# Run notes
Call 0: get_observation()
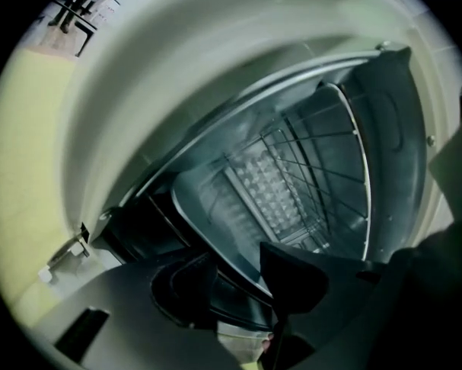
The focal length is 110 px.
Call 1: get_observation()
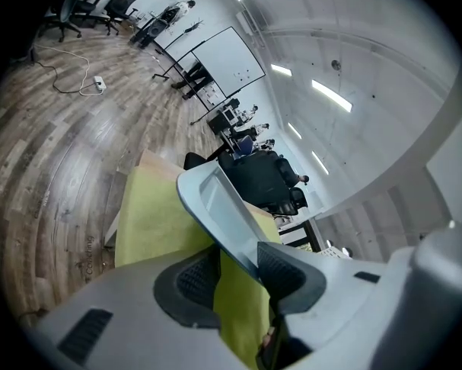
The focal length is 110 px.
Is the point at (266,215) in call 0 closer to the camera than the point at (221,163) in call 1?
yes

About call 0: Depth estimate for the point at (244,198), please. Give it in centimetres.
29.3 centimeters

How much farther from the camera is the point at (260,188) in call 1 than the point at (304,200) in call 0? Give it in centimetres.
81.3 centimeters

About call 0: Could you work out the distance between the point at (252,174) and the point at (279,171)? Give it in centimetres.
6.7 centimeters

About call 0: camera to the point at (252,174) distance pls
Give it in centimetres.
27.7 centimeters

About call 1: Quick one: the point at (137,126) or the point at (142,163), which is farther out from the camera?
the point at (137,126)

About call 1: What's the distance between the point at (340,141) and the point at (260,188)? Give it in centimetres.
417.0 centimeters

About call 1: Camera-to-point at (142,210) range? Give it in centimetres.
11.0 centimeters

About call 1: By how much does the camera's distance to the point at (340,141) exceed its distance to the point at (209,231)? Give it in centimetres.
278.1 centimeters

